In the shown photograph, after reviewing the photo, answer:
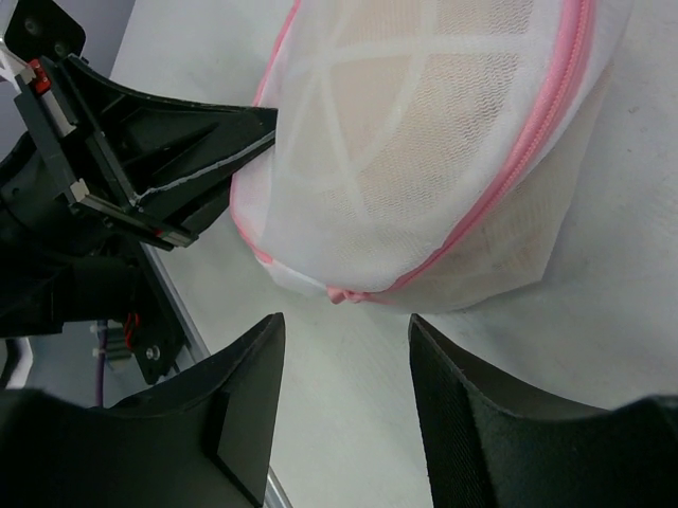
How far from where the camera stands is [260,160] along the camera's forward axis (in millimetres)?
200

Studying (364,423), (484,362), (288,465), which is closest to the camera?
(484,362)

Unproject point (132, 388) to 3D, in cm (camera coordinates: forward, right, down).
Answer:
(42.5, -22.1, 13.2)

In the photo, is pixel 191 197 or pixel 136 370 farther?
pixel 136 370

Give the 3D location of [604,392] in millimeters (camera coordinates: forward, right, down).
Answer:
(171, 107, 55)

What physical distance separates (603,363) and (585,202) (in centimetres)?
6.8

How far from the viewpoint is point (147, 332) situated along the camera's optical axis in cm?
39.1

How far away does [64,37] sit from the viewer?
23.9 cm

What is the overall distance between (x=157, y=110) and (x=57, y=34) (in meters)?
0.09

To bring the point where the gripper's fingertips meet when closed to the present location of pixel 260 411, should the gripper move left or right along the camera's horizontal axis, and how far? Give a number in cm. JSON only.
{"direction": "left", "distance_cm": 2.1}

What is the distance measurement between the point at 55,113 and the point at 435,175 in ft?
0.60

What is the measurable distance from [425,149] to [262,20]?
0.27m

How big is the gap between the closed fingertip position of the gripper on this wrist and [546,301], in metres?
0.10

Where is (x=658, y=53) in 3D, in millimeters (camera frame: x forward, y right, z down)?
(164, 124, -83)

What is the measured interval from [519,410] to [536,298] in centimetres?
13.3

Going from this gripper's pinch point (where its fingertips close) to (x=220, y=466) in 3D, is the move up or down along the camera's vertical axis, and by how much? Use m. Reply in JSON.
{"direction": "down", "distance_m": 0.020}

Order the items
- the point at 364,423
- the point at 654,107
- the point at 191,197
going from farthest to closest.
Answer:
1. the point at 364,423
2. the point at 191,197
3. the point at 654,107

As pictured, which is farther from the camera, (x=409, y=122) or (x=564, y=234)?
(x=564, y=234)

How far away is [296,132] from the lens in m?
0.15

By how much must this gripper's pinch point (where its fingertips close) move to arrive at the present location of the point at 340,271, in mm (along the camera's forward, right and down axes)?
(-3, -1, -14)

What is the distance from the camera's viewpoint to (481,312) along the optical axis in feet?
0.67

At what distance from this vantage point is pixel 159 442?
52 mm

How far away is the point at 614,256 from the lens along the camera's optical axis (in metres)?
0.17

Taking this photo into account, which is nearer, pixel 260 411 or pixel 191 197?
pixel 260 411

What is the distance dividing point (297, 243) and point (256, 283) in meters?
0.16

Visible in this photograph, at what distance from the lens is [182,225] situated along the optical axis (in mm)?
218

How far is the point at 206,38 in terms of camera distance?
0.37 meters
